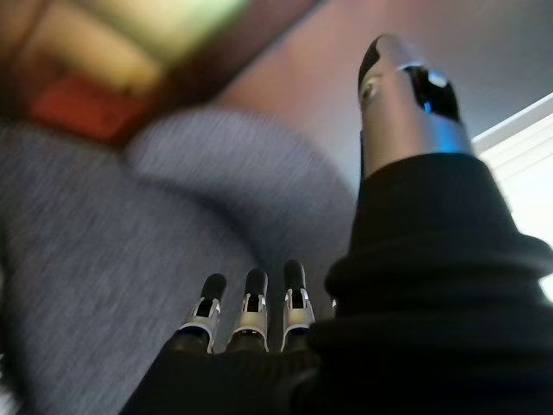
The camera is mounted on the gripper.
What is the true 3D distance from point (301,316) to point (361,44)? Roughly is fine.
Approx. 1.11 metres.
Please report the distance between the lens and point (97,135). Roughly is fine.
Approx. 1.03 metres.
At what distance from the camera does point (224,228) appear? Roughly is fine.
Approx. 0.66 metres.
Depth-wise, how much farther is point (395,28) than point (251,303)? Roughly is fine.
Approx. 0.80 metres.
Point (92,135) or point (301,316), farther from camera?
Point (92,135).
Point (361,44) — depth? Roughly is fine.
Approx. 0.96 metres.
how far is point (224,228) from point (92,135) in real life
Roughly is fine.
Approx. 0.75 metres.
